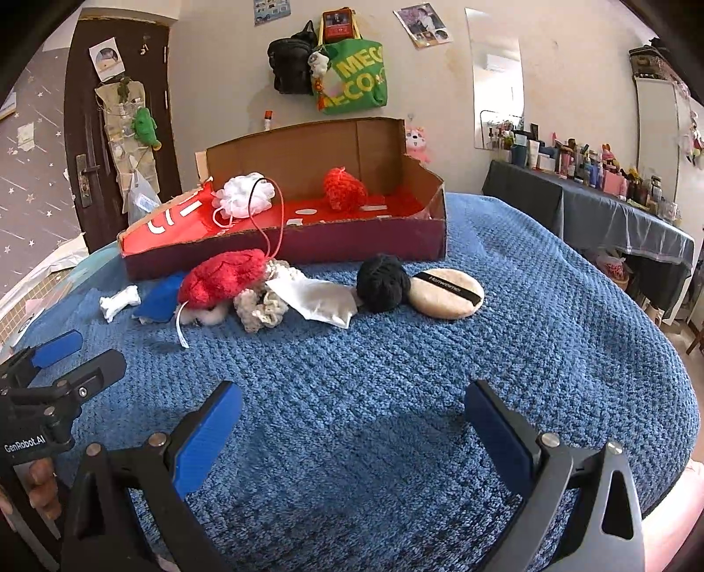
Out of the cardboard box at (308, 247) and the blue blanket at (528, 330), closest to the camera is the blue blanket.
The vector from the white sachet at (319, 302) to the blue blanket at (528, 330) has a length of 13.6 cm.
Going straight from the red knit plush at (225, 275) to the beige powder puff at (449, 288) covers 15.0 cm.
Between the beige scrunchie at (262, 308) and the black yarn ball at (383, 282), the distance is 7.9 cm.
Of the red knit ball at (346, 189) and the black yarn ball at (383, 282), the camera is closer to the black yarn ball.
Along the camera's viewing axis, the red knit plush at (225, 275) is 16.3 cm out.
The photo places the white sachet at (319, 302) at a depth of 17.1 cm.
